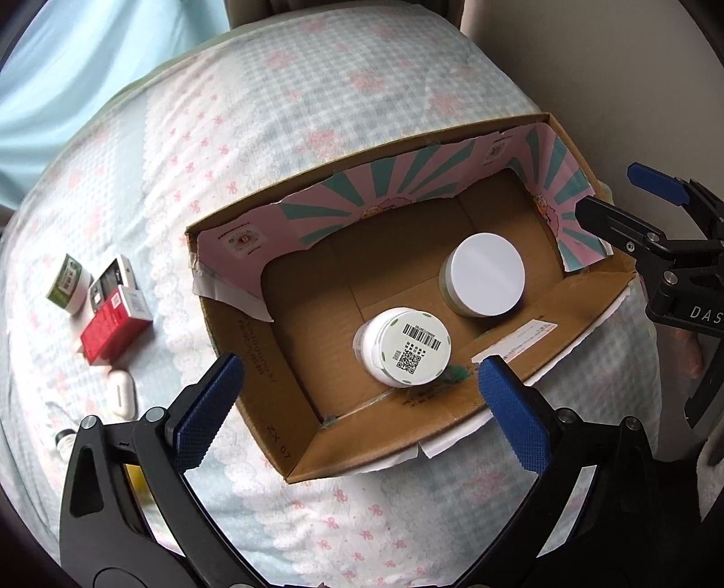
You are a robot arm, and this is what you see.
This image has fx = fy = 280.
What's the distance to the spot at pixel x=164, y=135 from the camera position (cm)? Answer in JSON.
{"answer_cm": 28.8}
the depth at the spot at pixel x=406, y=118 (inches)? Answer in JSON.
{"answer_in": 11.5}
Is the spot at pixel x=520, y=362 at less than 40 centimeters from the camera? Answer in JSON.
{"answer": true}
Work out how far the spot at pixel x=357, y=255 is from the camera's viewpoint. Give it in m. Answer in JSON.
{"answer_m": 0.251}
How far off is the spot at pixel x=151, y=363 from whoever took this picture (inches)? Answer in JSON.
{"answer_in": 9.0}
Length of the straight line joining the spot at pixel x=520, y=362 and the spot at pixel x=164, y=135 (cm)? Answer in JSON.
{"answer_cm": 48.5}
